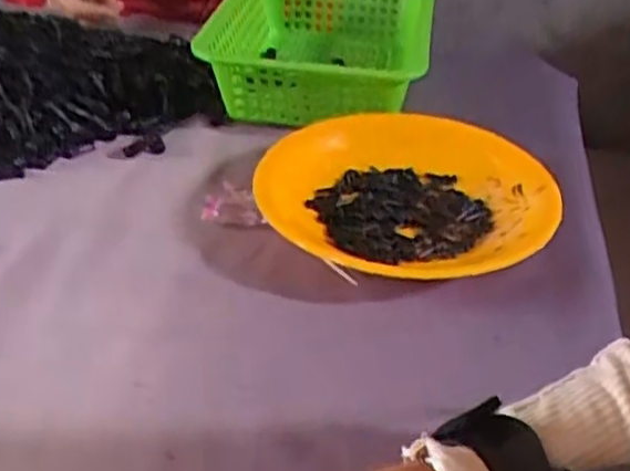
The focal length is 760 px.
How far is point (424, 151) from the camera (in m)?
0.604
